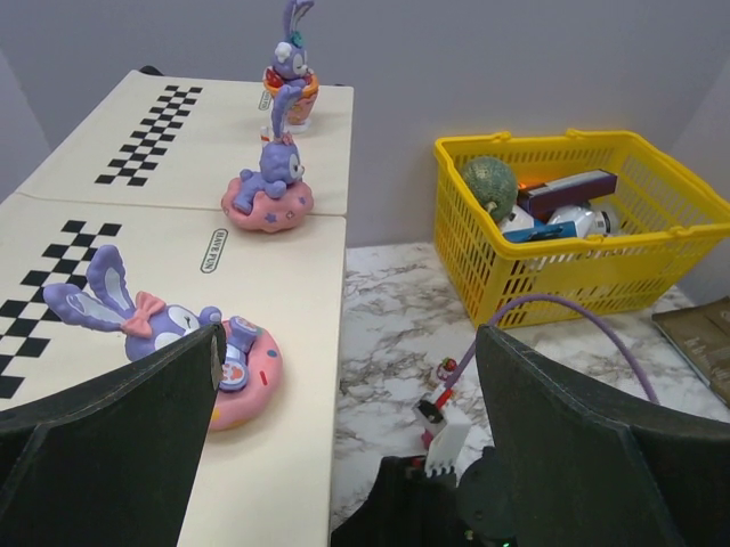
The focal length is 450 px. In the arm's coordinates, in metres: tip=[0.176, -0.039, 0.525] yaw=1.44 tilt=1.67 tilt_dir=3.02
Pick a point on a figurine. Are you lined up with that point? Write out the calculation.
Figurine: pixel (153, 324)
Going straight down, the gripper lands at: (339, 452)
Error right in the picture ≈ -0.086 m
Error up in the picture ≈ 0.034 m
Picture right, in the arm's axes = (cos(yaw), sin(yaw)) = (cos(1.44), sin(1.44)) = (0.130, 0.991)
Picture up, in the arm's axes = (-sin(yaw), cos(yaw)) = (-0.991, 0.130)
Move = error right × picture right + error up × picture up = -0.086 × (0.130, 0.991) + 0.034 × (-0.991, 0.130) = (-0.045, -0.081) m
New position = tip + move = (0.176, -0.039) + (-0.045, -0.081) = (0.131, -0.120) m
Length of the move = √((-0.045)² + (-0.081)²) = 0.093 m
Lined up (within 0.02 m)? 0.093 ≥ 0.02, so no
